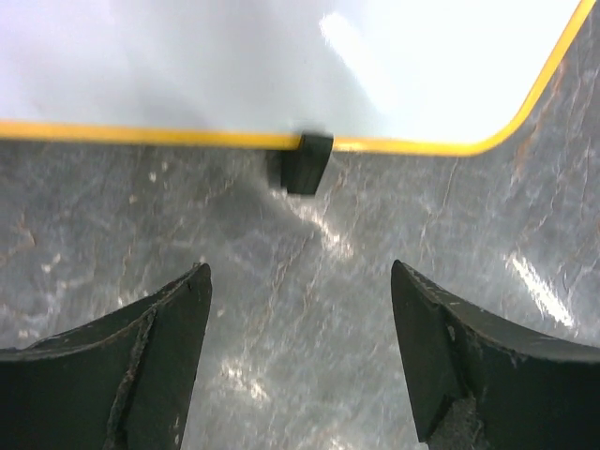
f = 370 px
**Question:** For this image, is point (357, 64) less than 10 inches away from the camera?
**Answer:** Yes.

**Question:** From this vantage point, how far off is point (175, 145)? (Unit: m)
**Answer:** About 0.167 meters.

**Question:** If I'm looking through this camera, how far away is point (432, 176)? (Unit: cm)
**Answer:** About 20.8 centimeters.

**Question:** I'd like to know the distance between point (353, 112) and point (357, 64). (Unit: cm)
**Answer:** About 1.9 centimeters.

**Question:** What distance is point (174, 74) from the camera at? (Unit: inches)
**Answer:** About 4.9 inches.

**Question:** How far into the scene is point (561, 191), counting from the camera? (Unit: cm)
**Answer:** About 23.6 centimeters.

